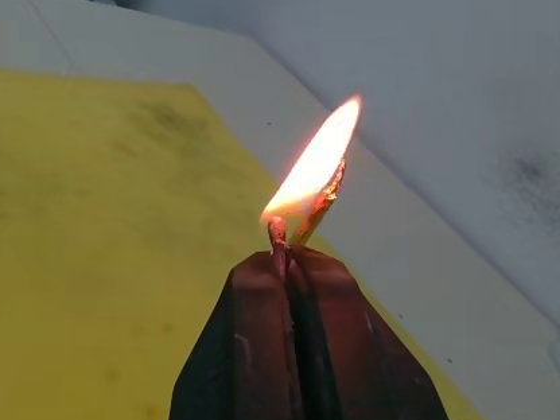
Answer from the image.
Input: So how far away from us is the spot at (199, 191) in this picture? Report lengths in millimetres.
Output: approx. 407 mm
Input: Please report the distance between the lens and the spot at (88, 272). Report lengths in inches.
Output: approx. 11.3 in
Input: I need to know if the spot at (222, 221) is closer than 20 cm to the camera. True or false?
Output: false
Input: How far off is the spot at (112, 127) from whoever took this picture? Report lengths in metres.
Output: approx. 0.412 m
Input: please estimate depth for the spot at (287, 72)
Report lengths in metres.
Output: approx. 0.807 m
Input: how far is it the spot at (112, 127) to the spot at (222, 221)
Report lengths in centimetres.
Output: approx. 12.1 cm
